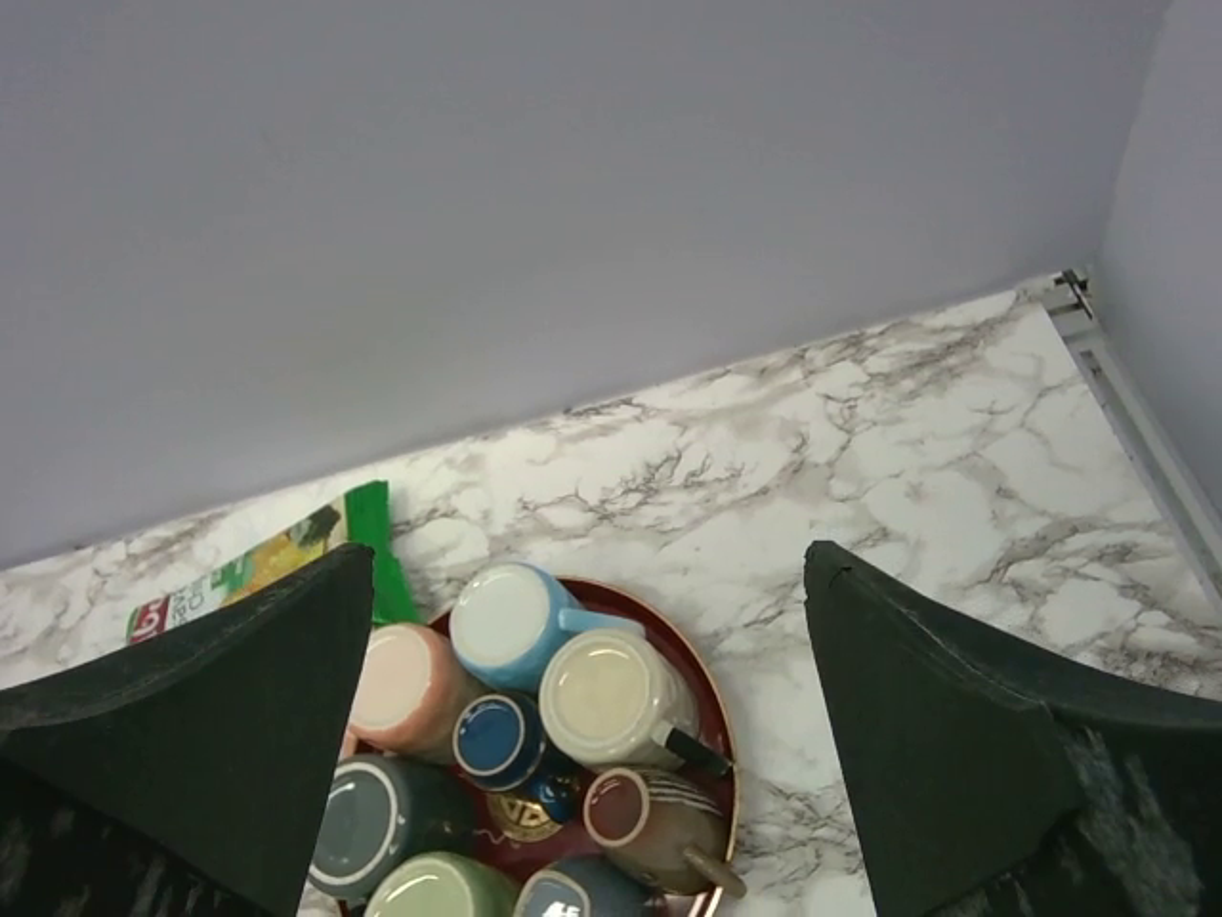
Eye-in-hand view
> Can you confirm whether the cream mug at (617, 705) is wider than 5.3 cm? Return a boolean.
true
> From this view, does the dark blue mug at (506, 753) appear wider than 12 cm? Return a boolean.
false
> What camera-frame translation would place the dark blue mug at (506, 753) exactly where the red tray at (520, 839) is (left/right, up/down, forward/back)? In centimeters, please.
0.2 cm right, 7.9 cm down and 4.9 cm forward
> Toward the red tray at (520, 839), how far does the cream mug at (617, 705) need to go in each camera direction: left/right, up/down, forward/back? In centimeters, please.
6.7 cm left, 11.2 cm down and 5.9 cm forward
